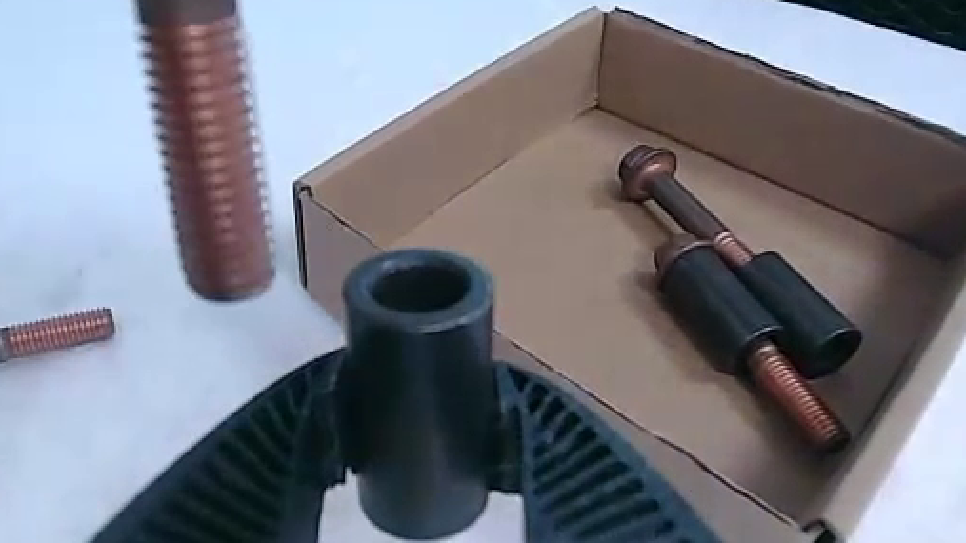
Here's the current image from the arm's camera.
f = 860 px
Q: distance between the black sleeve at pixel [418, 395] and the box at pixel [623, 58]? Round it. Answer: 24 cm
